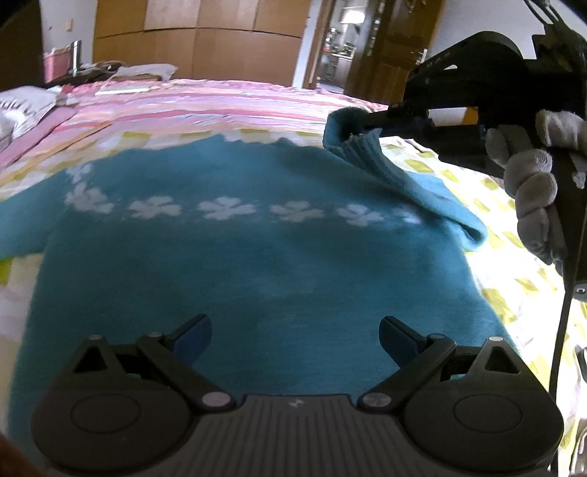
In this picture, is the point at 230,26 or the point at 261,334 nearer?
the point at 261,334

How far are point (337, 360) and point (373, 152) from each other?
170 millimetres

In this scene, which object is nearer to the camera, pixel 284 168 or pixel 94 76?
pixel 284 168

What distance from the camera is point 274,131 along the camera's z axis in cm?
48.7

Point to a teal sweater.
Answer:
[257,264]

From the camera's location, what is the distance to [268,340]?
0.169m

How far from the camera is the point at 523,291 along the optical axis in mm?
291

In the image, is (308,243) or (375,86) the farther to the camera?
(375,86)

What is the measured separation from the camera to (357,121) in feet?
0.704

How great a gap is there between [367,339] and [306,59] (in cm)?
263.6

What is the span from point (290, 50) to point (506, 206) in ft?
6.592

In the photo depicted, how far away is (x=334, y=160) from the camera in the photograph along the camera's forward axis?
378 millimetres

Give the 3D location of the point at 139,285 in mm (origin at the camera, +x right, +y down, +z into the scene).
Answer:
(-111, 22, 172)

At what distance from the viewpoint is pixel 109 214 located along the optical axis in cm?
21.2

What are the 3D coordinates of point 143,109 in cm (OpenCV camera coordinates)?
(-39.3, -37.8, 55.7)

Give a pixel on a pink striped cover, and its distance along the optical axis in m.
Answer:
(206,106), 0.598 m

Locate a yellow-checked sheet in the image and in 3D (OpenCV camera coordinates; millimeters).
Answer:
(491,190), at (521, -170, 577)

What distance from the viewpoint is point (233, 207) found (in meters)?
0.263

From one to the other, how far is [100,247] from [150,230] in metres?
0.049

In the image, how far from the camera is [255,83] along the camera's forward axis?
983 millimetres
